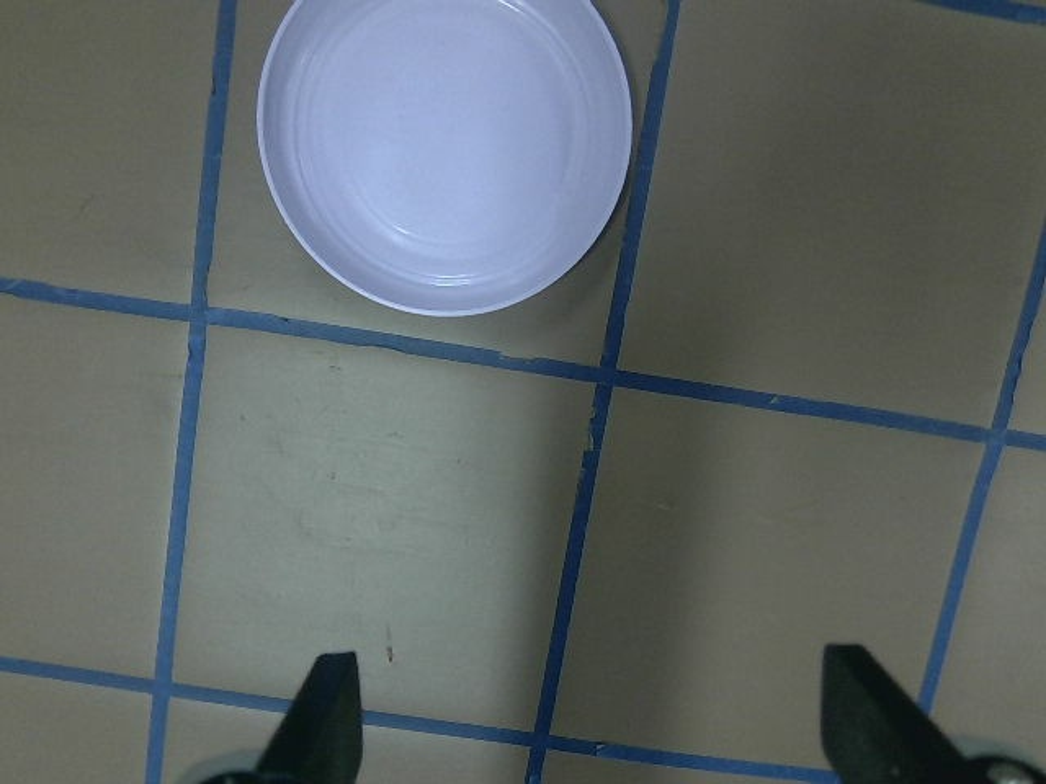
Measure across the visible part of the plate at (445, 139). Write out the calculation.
Real span ≈ 20.0 cm
Opposite edges: (262, 157), (628, 157)
Span in the image = 628 - 262 = 366 px
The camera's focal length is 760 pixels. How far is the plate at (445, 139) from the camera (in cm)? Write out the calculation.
Distance from the camera = focal length × real span / span in the image = 760 × 20.0 / 366 = 41.5 cm
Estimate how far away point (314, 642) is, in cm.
48.0
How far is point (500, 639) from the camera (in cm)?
48.2
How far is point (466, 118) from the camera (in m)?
0.429
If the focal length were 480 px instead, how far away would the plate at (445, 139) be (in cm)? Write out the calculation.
Distance from the camera = focal length × real span / span in the image = 480 × 20.0 / 366 = 26.2 cm
